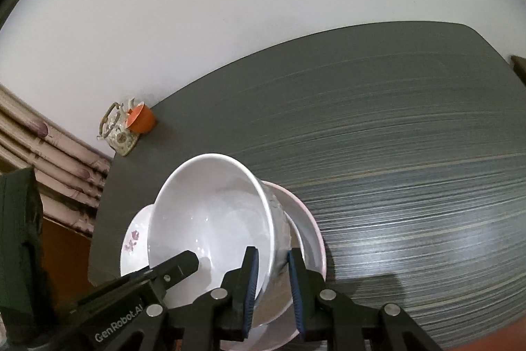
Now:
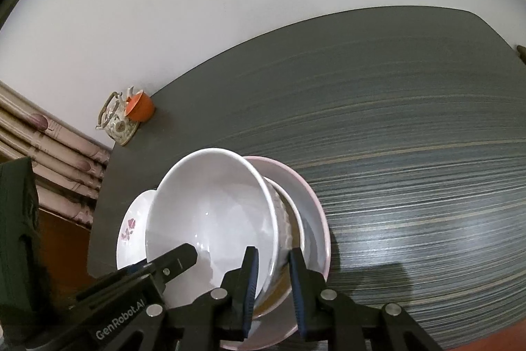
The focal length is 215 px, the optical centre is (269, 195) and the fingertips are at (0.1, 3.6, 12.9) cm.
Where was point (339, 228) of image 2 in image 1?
[334, 243]
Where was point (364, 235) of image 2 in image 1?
[358, 249]
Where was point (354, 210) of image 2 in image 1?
[349, 226]
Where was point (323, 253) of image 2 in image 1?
[320, 264]
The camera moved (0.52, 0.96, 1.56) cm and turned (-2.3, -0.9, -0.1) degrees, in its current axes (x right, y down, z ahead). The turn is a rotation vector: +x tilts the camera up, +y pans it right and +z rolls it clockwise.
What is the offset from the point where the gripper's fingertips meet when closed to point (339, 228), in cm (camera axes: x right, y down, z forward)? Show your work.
In image 1: (334, 243)
Lens distortion: small
Without the rotation = (334, 243) rotated by (2.3, 0.9, 0.1) degrees = (337, 234)
Parallax in y = 234 − 228 = 6 px, too small to triangulate
Depth by eye ≈ 18.4 cm
Right of the camera ≈ 6.2 cm
Down from the camera ≈ 3.0 cm
From the fingertips = (right, down, depth) − fingertips = (6.2, 3.0, 18.4) − (0.1, 3.6, 12.9) = (6.1, -0.6, 5.5) cm
Is that point where the fingertips would close? no
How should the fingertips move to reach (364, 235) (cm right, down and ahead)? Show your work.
In image 1: (358, 249)
Lens distortion: small
Without the rotation = (358, 249) rotated by (2.3, 0.9, 0.1) degrees = (361, 240)
Parallax in y = 240 − 235 = 5 px, too small to triangulate
Depth by eye ≈ 17.0 cm
Right of the camera ≈ 8.2 cm
Down from the camera ≈ 3.5 cm
From the fingertips = (right, down, depth) − fingertips = (8.2, 3.5, 17.0) − (0.1, 3.6, 12.9) = (8.1, -0.1, 4.1) cm
Is that point where the fingertips would close? no
